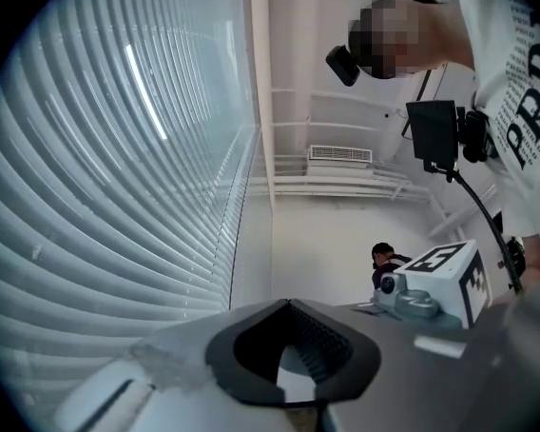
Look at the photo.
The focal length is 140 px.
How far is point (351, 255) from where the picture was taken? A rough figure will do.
5 feet.
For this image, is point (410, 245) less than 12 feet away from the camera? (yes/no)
Yes.
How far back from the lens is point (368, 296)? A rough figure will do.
5 feet.
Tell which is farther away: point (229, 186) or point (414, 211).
Point (414, 211).
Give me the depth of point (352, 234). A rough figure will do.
6 feet.
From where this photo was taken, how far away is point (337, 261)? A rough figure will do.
5 feet.
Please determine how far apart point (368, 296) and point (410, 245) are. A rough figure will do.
4 feet.
